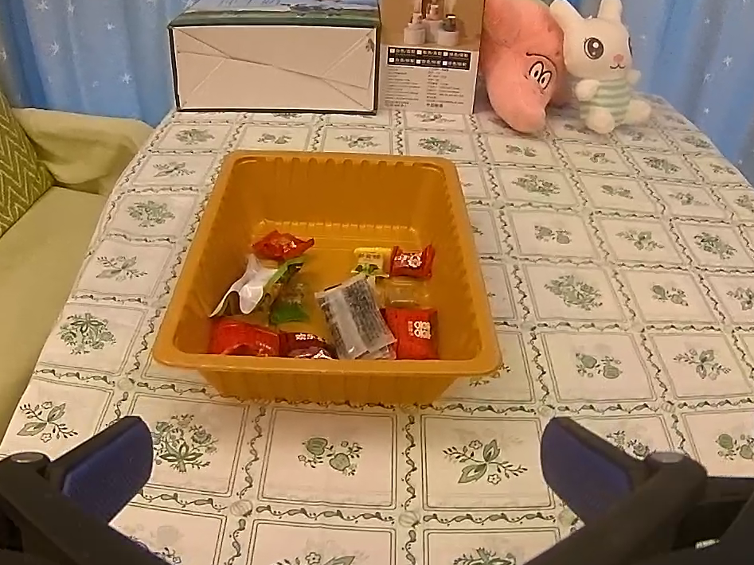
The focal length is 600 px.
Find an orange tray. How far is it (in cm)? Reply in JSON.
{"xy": [332, 173], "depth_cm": 55.4}
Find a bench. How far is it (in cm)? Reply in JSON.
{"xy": [642, 284], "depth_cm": 51.5}
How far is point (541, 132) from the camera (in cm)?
75.1
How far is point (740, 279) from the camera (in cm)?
52.3
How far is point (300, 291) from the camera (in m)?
0.475
